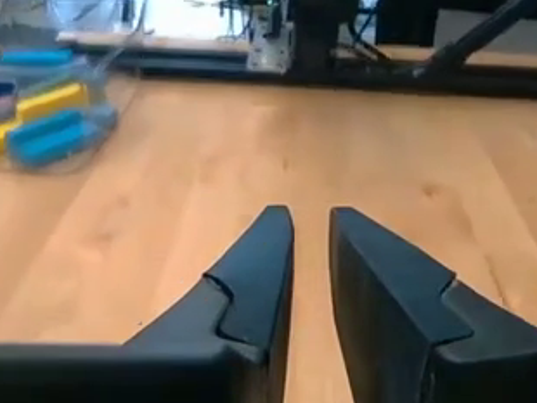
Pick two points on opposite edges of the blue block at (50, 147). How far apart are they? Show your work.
True size ≈ 8.1 cm
Edge pixels: (14, 158), (99, 133)
Size in pixels = √((99 − 14)² + (158 − 133)²) = 89 px
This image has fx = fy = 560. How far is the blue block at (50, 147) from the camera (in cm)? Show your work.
Depth = focal length × true size / size in pixels = 560 × 8.1 / 89 = 51.0 cm
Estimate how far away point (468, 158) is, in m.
0.55
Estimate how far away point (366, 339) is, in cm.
8.1
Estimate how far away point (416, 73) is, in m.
0.69
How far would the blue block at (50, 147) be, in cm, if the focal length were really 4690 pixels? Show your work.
Depth = focal length × true size / size in pixels = 4690 × 8.1 / 89 = 426.8 cm
